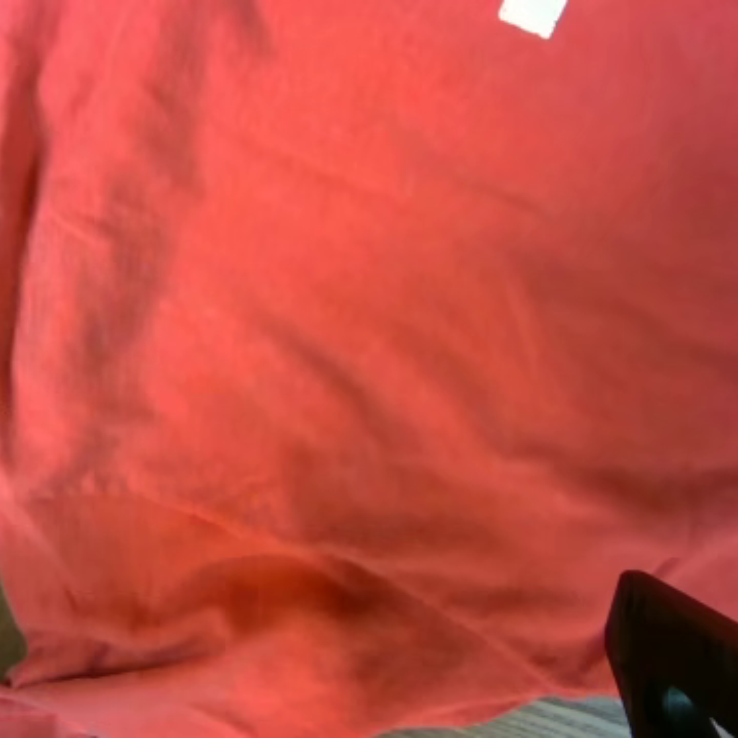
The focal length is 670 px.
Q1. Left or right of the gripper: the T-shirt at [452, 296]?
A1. right

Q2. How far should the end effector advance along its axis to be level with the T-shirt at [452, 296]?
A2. 0.110 m

